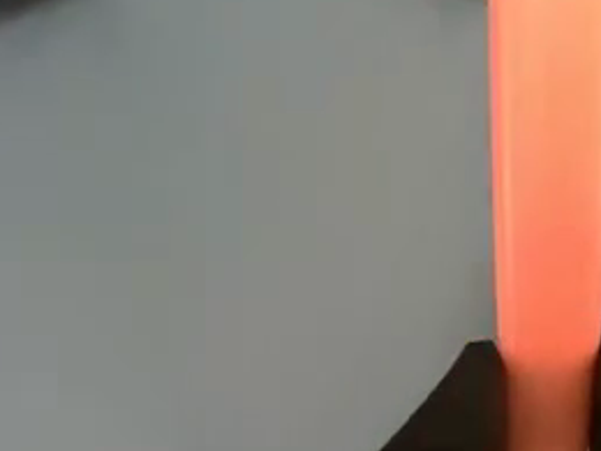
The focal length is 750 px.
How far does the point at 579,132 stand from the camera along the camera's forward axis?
0.091m

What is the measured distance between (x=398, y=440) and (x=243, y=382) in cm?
12.9

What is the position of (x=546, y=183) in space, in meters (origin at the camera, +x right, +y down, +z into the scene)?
(0.032, -0.006, 0.094)

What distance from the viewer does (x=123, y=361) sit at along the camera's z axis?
20.6cm

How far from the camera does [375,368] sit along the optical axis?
19.0 centimetres

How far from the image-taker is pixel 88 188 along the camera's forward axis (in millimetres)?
214

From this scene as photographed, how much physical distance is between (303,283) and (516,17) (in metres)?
0.117

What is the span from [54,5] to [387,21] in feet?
0.298

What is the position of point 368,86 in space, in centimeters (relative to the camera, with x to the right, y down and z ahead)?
(1.8, -3.6, 19.9)

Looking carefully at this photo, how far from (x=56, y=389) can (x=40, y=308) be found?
0.021 meters

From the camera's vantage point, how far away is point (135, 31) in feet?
0.710

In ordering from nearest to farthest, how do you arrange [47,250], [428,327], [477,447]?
1. [477,447]
2. [428,327]
3. [47,250]

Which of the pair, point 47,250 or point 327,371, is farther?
point 47,250

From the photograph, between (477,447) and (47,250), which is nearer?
(477,447)

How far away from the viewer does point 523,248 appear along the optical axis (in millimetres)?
97

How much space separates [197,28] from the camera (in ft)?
0.696

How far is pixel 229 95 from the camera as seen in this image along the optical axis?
0.208 metres

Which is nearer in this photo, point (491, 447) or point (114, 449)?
point (491, 447)

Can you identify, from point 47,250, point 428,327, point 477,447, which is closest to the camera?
point 477,447

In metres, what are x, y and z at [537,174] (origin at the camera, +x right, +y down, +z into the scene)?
(0.031, -0.007, 0.095)

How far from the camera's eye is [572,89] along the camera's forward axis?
0.295 feet

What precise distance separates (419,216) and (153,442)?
0.292ft
